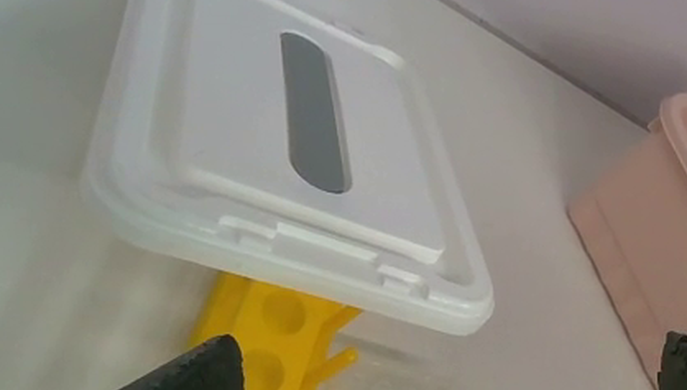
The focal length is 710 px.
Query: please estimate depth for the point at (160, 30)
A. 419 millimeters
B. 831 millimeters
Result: A.
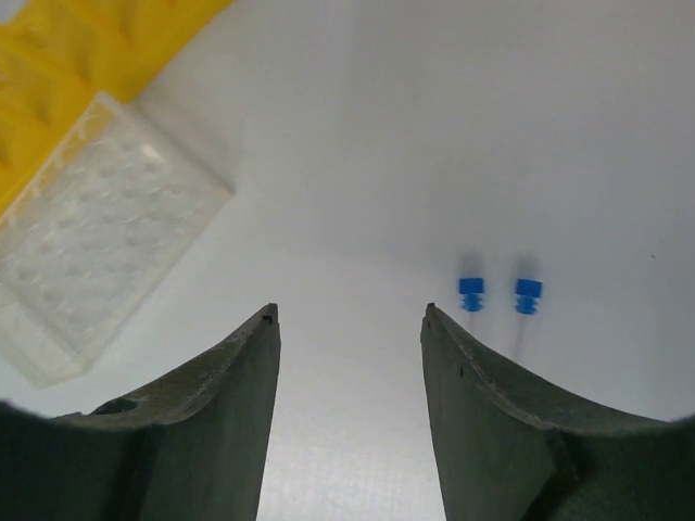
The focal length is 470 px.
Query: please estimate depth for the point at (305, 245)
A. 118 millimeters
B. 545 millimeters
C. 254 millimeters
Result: C.
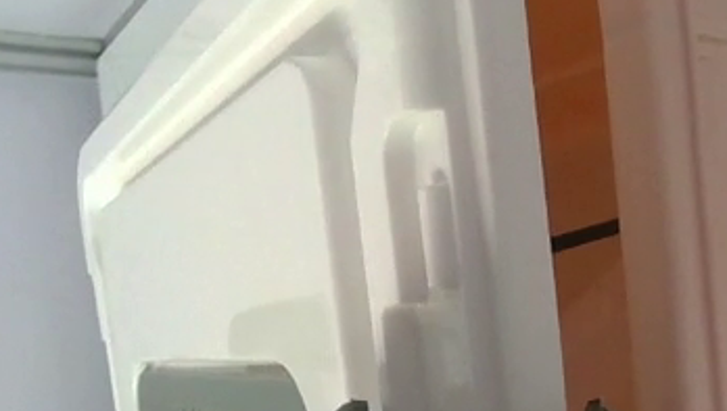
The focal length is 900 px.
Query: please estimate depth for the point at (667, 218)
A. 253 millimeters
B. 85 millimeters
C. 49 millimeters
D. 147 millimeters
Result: D.
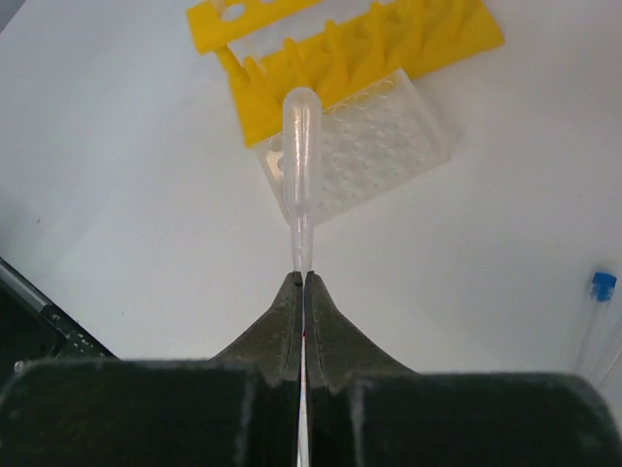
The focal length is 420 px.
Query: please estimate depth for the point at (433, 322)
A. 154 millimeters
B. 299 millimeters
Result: B.
